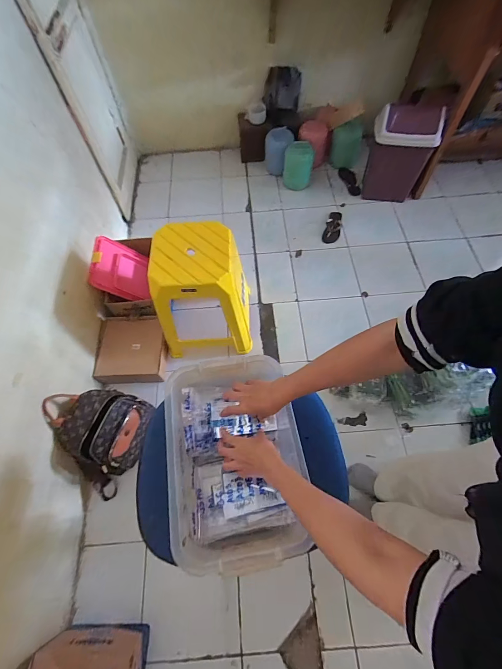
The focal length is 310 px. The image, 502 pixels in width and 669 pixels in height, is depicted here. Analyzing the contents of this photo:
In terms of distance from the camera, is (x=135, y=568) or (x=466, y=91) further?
(x=466, y=91)

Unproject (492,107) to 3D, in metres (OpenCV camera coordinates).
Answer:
(1.352, -1.271, 1.728)

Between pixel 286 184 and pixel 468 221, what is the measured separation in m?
0.990

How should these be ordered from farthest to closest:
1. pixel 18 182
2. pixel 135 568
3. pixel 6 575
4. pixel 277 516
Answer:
pixel 135 568, pixel 18 182, pixel 6 575, pixel 277 516

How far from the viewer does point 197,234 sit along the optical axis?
1.003m

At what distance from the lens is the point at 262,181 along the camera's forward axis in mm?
1758

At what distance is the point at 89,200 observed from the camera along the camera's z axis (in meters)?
1.214

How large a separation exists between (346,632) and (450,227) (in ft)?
5.839

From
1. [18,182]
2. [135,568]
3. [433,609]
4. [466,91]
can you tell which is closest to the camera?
[433,609]

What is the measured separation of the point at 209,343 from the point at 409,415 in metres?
0.800

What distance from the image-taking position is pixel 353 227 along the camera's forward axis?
163.2cm

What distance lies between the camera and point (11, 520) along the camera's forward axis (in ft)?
2.478

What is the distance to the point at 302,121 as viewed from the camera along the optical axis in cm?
196.5

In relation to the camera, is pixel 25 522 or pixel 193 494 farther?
pixel 25 522

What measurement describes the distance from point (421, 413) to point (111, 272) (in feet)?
4.281

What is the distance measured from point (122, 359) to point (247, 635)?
97.1 centimetres

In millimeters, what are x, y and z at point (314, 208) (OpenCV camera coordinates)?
(351, -695, 1696)

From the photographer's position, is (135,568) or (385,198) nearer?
(135,568)

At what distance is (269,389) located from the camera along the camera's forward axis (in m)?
0.525

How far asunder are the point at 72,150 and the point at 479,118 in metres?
2.081

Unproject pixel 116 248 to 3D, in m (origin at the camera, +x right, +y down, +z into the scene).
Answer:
(-0.561, -0.362, 1.290)

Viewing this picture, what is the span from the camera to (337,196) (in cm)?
175.5

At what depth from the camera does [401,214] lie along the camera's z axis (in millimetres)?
1690
